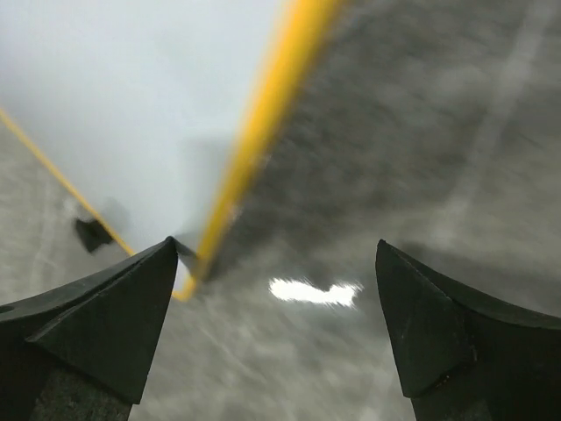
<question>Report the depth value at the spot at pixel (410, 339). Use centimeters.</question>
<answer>Roughly 10.7 cm from the viewpoint.</answer>
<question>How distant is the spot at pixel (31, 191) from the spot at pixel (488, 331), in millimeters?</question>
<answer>Close to 351 mm.</answer>
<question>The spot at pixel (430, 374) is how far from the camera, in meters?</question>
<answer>Somewhere near 0.092 m.</answer>
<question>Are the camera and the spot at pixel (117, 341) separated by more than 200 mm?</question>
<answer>No</answer>
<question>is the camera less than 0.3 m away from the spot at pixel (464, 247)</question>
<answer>Yes</answer>
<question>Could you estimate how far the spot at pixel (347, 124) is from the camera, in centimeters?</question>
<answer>Approximately 16.9 cm.</answer>
